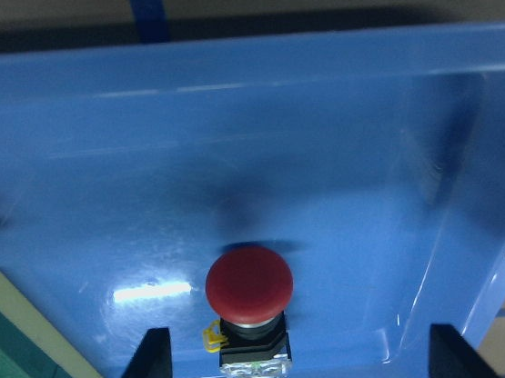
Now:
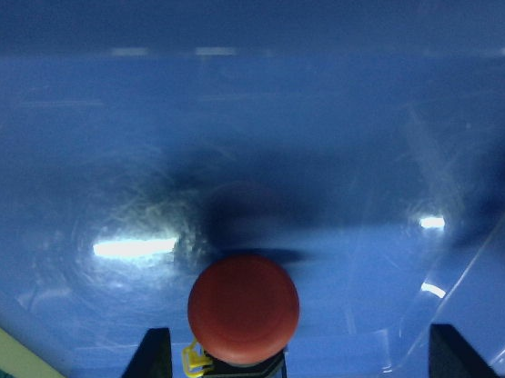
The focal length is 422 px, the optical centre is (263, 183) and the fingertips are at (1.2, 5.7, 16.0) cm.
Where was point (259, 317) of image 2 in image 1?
[260, 289]
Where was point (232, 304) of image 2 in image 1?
[239, 281]
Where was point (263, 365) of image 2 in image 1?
[268, 338]
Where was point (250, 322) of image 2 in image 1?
[253, 292]
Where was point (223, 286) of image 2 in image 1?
[231, 268]
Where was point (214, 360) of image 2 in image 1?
[228, 334]
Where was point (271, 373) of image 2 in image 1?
[276, 347]
